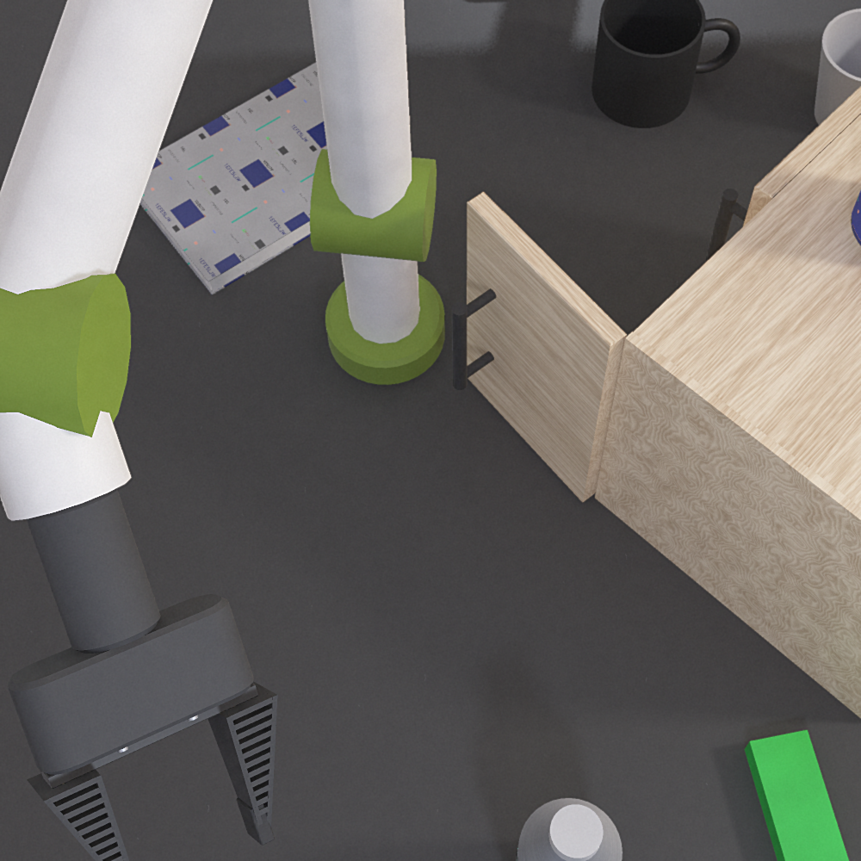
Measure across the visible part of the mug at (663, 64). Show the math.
Physical size ≈ 12.0 cm
Opposite edges: (594, 64), (725, 64)
Size in the image = 725 - 594 = 131 px
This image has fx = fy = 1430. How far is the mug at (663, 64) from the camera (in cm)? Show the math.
Depth = focal length · physical size / size in the image = 1430 · 12.0 / 131 = 131.0 cm
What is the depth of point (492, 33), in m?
1.322
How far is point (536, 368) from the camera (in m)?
1.014
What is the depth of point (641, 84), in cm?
121.8
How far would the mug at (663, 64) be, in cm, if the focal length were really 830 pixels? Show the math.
Depth = focal length · physical size / size in the image = 830 · 12.0 / 131 = 76.0 cm
